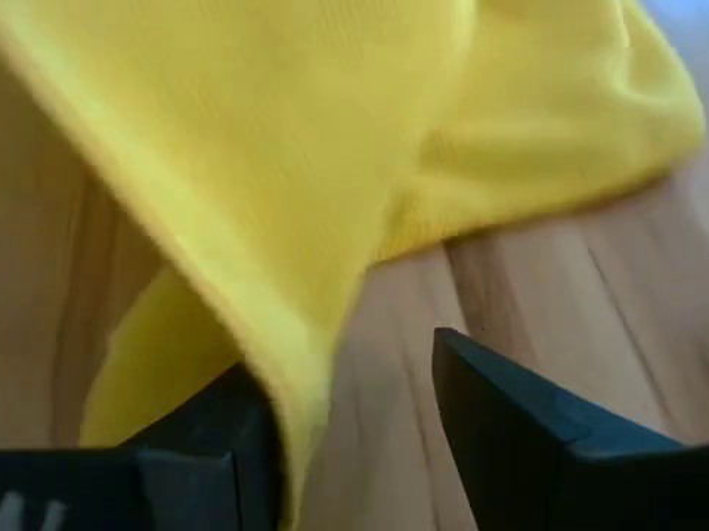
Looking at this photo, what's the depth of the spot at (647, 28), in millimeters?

187 mm

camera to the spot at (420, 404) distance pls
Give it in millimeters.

111 mm

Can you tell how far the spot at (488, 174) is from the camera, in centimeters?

14.5 cm

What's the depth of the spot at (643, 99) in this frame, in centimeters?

16.7 cm

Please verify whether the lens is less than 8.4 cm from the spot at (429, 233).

no

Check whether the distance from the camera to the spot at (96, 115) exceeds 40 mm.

yes

